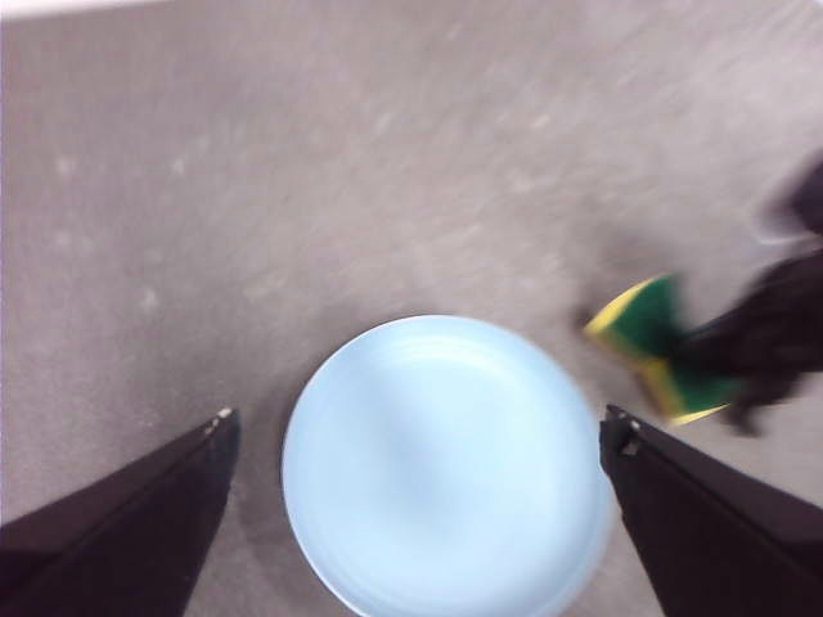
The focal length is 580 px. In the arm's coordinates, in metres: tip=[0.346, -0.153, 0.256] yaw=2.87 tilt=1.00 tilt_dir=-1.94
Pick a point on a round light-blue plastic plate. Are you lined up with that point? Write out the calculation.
Round light-blue plastic plate: pixel (444, 482)
Going straight down, the gripper lands at: (363, 608)
Error right in the picture ≈ 0.047 m
Error up in the picture ≈ 0.073 m
Picture right, in the arm's axes = (cos(yaw), sin(yaw)) = (cos(2.87), sin(2.87)) = (-0.963, 0.268)
Picture up, in the arm's axes = (-sin(yaw), cos(yaw)) = (-0.268, -0.963)
Move = error right × picture right + error up × picture up = 0.047 × (-0.963, 0.268) + 0.073 × (-0.268, -0.963) = (-0.065, -0.058) m
New position = tip + move = (0.346, -0.153) + (-0.065, -0.058) = (0.281, -0.211) m
Distance to move = √((-0.065)² + (-0.058)²) = 0.087 m
Lined up (within 0.02 m)? 0.087 ≥ 0.02, so no
